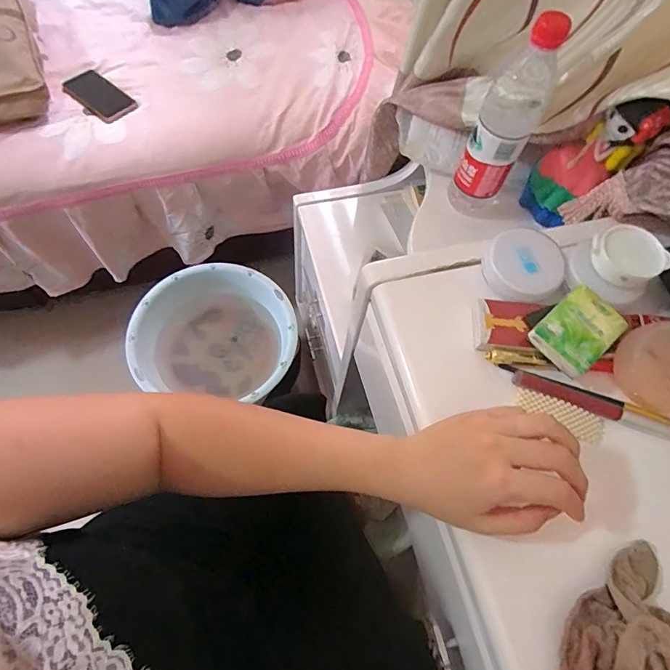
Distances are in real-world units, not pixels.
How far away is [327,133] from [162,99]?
0.326 m

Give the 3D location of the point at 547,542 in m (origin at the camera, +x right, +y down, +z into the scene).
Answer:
(0.167, 0.164, 0.333)

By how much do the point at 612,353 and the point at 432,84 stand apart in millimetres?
442

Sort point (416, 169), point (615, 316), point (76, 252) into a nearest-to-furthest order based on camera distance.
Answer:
point (615, 316)
point (416, 169)
point (76, 252)

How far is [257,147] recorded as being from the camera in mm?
829

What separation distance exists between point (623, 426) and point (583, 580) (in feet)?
0.443

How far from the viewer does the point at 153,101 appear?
0.835 metres

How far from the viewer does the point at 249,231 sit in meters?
1.018

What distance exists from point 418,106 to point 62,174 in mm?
643

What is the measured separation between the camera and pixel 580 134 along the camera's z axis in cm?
54.4

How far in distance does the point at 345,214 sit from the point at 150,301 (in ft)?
1.362

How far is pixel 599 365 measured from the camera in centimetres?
39.9

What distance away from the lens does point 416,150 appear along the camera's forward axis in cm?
61.5

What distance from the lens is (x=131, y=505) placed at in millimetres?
653

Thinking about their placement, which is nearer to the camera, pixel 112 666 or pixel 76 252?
pixel 112 666

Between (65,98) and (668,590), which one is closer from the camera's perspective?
(668,590)

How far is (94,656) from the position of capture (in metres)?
0.218

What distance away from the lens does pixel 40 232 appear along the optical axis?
0.812 metres

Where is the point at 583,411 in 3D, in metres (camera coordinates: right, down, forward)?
(0.216, 0.067, 0.373)

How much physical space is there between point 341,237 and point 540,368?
0.559m

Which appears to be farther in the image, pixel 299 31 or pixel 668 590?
pixel 299 31

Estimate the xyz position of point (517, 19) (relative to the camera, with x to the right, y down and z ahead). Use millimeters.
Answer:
(220, -381, 537)

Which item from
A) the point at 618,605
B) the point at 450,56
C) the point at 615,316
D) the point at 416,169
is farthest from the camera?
the point at 416,169
